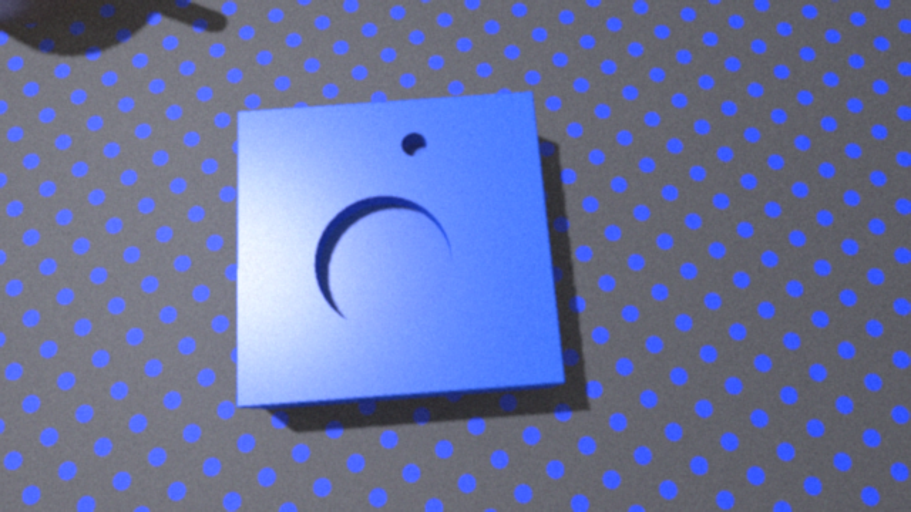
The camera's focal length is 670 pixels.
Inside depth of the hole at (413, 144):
10 mm
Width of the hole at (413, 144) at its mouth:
9 mm
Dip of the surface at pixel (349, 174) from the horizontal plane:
0 degrees
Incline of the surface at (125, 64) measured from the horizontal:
0 degrees
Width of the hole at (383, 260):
48 mm
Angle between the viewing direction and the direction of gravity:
14 degrees
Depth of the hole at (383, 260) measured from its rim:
10 mm
